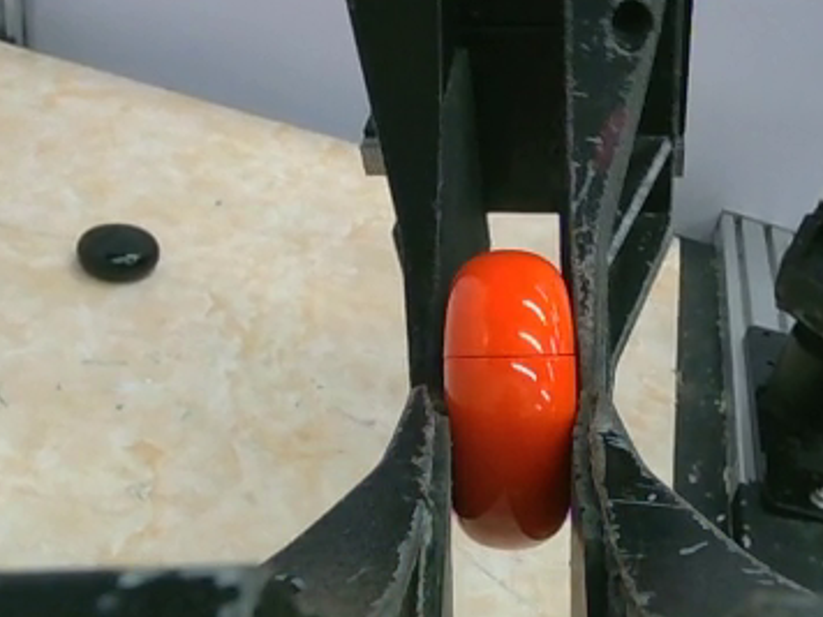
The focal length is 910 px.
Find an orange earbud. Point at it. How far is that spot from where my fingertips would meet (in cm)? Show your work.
Where the fingertips would meet: at (521, 416), depth ≈ 14.9 cm
Orange earbud: at (507, 333), depth ≈ 13.3 cm
Ahead = object depth - fingertip depth = 13.3 - 14.9 = -1.6 cm
Right of the fingertips ≈ -0.2 cm
Down from the fingertips ≈ -1.4 cm
Distance = √(ahead² + right² + down²) = √((-1.6)² + (-0.2)² + (-1.4)²) = 2.1 cm
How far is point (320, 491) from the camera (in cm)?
46.3
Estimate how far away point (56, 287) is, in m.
0.550
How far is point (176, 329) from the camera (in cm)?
54.5
